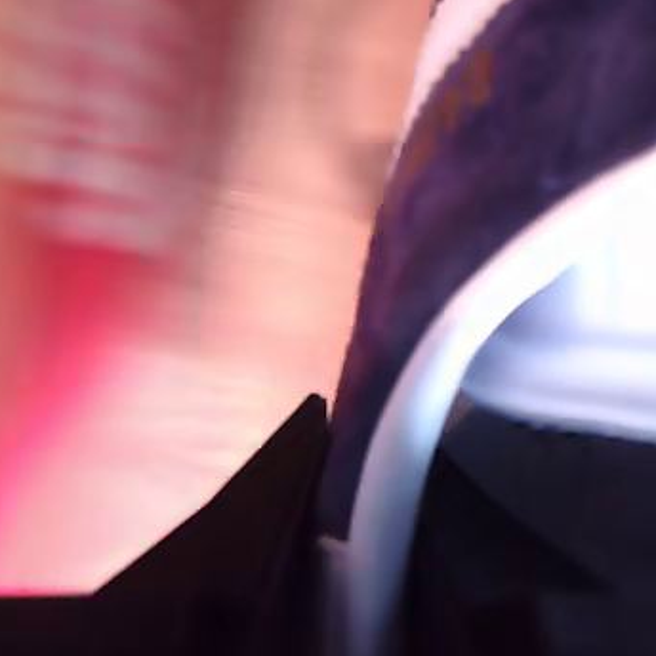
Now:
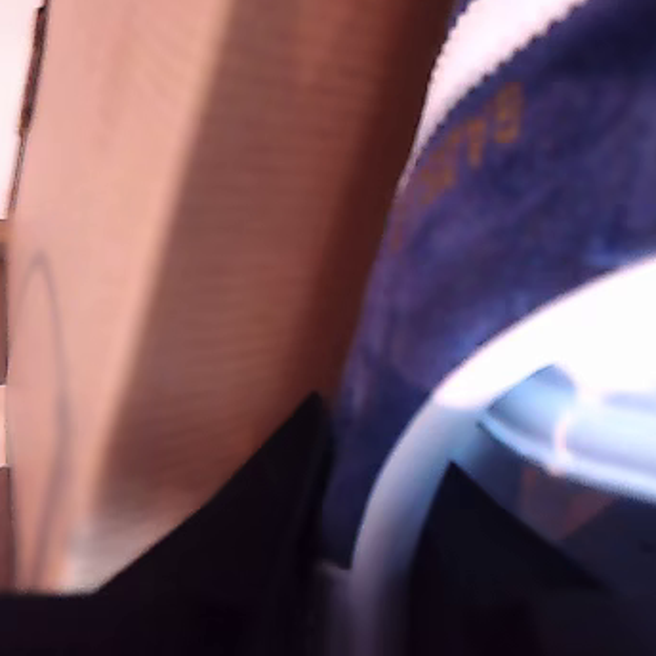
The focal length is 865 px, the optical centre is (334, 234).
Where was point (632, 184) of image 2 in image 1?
moved
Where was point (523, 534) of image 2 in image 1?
on the gripper
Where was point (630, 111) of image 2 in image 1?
moved
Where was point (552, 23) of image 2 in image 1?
moved
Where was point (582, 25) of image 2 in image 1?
moved
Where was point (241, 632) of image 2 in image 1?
on the gripper
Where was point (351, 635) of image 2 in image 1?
moved
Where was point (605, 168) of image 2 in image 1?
moved
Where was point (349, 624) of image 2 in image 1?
moved
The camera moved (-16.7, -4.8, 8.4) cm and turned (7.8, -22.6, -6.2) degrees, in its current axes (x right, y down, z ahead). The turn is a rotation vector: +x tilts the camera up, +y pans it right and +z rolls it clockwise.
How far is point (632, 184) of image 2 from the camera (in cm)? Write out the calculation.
Same point in image 1: it moved, so can't triangulate
Depth by eye ≈ 7.2 cm
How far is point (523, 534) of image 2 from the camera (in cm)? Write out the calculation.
Same point in image 1: it moves with the camera, so can't triangulate
Depth by eye ≈ 8.9 cm
